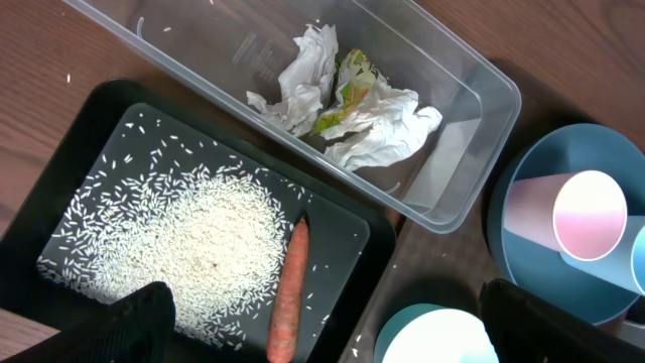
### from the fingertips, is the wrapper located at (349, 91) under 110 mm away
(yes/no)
No.

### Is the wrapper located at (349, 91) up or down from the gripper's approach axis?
Up.

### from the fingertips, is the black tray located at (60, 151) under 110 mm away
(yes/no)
No.

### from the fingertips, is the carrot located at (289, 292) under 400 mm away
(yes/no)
Yes.

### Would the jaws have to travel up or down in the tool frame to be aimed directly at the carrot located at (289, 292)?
Down.

